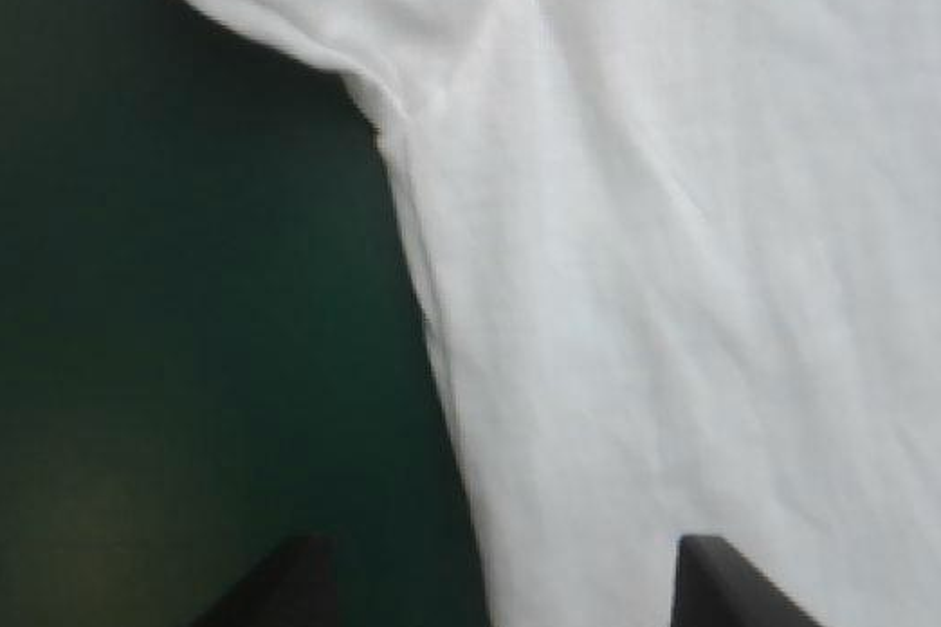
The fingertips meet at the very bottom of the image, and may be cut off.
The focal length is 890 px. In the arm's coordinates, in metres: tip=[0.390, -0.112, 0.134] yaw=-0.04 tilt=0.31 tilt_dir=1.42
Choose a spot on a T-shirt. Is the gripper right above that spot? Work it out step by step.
T-shirt: at (745, 236)
Spot straight below the gripper: (500, 509)
Error right in the image: about 0.050 m
Error up in the image: about 0.052 m
Image right, in the arm's axes = (cos(yaw), sin(yaw)) = (cos(-0.04), sin(-0.04)) = (0.999, -0.040)
Image up, in the arm's axes = (-sin(yaw), cos(yaw)) = (0.040, 0.999)
Move = error right * image right + error up * image up = 0.050 * (0.999, -0.040) + 0.052 * (0.040, 0.999) = (0.052, 0.050) m
Goal = tip + move = (0.390, -0.112) + (0.052, 0.050) = (0.442, -0.062) m
Distance to move = sqrt(0.052^2 + 0.050^2) = 0.072 m
Lined up (within 0.02 m)? 0.072 >= 0.02, so no
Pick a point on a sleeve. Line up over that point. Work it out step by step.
Sleeve: at (395, 35)
Spot straight below the gripper: (500, 509)
Error right in the image: about -0.017 m
Error up in the image: about 0.092 m
Image right, in the arm's axes = (cos(yaw), sin(yaw)) = (cos(-0.04), sin(-0.04)) = (0.999, -0.040)
Image up, in the arm's axes = (-sin(yaw), cos(yaw)) = (0.040, 0.999)
Move = error right * image right + error up * image up = -0.017 * (0.999, -0.040) + 0.092 * (0.040, 0.999) = (-0.013, 0.093) m
Goal = tip + move = (0.390, -0.112) + (-0.013, 0.093) = (0.377, -0.019) m
Distance to move = sqrt((-0.013)^2 + 0.093^2) = 0.094 m
Lined up before moving (within 0.02 m)? 0.094 >= 0.02, so no
